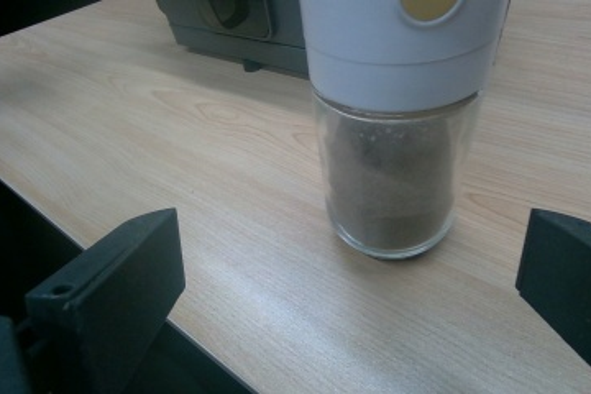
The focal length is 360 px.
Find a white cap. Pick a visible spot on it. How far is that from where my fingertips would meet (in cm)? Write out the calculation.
Where the fingertips would meet: pixel (345, 224), depth ≈ 11.2 cm
White cap: pixel (396, 61), depth ≈ 9.0 cm
Ahead = object depth - fingertip depth = 9.0 - 11.2 = -2.2 cm
Right of the fingertips ≈ 1.1 cm
Down from the fingertips ≈ -4.3 cm
Total distance = √(ahead² + right² + down²) = √((-2.2)² + 1.1² + (-4.3)²) = 5.0 cm
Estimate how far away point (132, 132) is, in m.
0.267
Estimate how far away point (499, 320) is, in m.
0.137
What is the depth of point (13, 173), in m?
0.247
